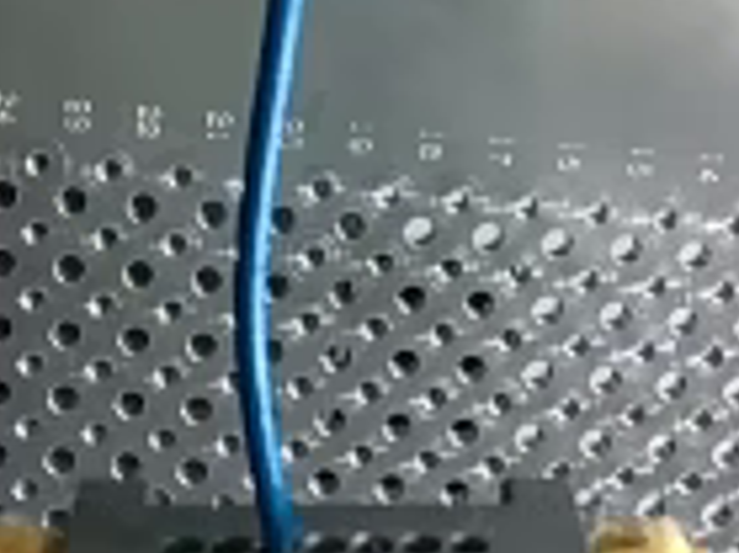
pixel <619, 194> distance to camera - 18 inches
pixel <677, 183> z distance from camera - 18 inches
pixel <667, 417> depth - 19 inches
